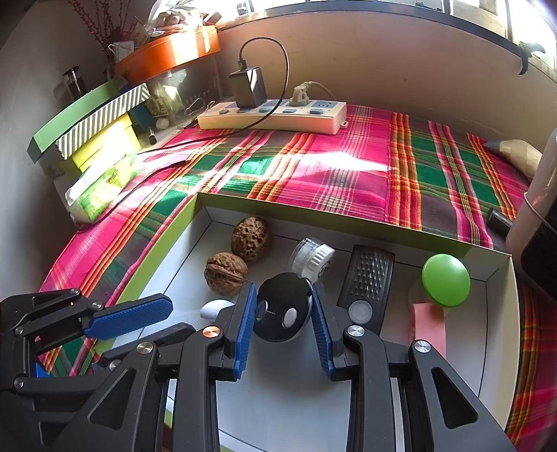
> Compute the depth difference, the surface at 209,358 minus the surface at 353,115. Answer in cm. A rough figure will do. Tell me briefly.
Just about -25 cm.
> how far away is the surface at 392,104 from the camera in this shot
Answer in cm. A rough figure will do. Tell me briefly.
I'd say 35 cm.
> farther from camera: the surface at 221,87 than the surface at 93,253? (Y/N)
Y
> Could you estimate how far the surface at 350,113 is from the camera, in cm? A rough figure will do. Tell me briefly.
The surface at 350,113 sits about 32 cm away.
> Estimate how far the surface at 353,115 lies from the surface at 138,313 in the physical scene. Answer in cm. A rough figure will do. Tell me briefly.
I'd say 37 cm.
